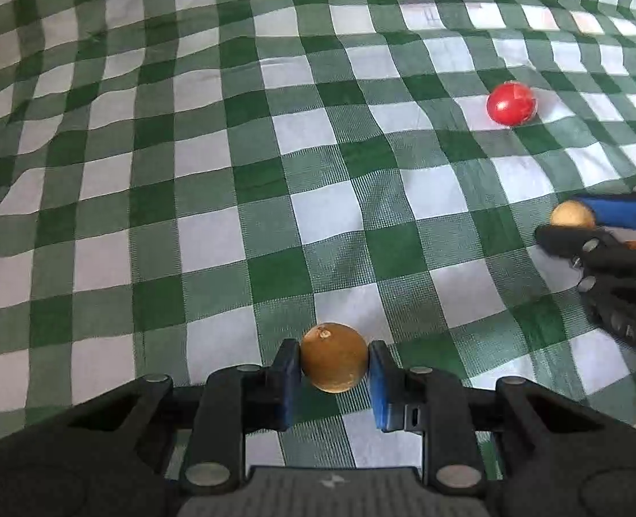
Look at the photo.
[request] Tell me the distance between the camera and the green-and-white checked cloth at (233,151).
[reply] around 0.235 metres
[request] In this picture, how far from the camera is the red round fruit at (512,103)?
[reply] around 0.236 metres
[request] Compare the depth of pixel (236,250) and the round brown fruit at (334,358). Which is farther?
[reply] pixel (236,250)
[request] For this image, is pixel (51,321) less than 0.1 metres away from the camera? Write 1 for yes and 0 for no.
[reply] 0
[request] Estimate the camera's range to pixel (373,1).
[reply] around 0.304 metres
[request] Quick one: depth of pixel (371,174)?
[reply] around 0.227 metres
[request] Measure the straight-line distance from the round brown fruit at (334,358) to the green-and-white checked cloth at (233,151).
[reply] around 0.145 metres
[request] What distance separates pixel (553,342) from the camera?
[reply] around 0.185 metres
